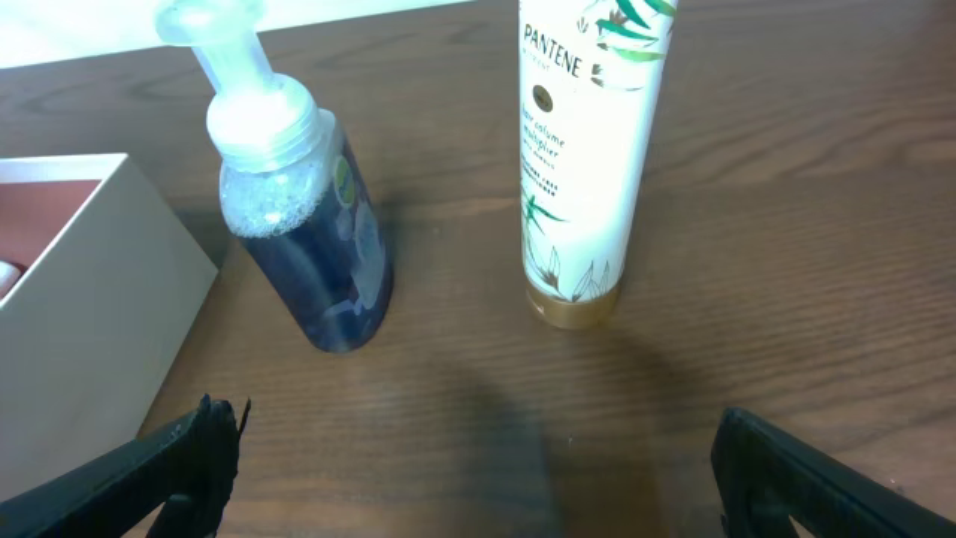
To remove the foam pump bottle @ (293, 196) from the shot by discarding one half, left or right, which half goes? left
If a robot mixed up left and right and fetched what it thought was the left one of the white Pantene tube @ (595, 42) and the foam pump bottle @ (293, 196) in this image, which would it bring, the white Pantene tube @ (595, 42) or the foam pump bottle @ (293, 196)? the white Pantene tube
